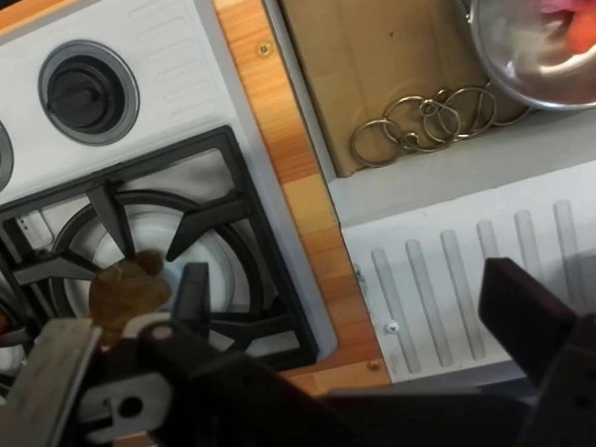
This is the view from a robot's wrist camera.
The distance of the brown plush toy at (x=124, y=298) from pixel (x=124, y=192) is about 5.2 cm.
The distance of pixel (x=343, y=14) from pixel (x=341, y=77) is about 3.7 cm.
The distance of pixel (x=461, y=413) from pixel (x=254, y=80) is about 18.7 cm.
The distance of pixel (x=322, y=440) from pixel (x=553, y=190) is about 22.3 cm.
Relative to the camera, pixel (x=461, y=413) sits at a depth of 8.8 cm.
